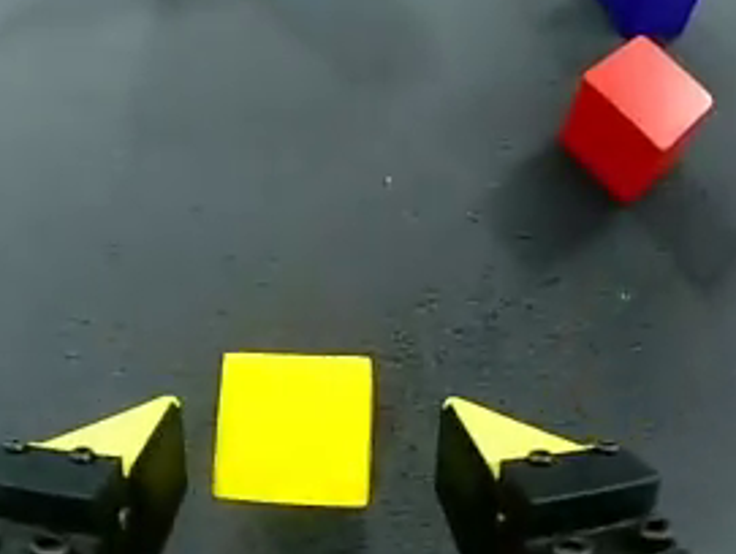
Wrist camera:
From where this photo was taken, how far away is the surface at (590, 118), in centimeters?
14.5 centimeters
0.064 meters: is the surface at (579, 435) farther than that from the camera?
Yes
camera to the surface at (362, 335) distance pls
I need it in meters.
0.147 meters
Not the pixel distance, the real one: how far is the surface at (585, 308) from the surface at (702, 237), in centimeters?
4.7 centimeters
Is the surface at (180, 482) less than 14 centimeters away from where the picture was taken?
Yes
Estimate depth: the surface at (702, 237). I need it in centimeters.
15.3 centimeters
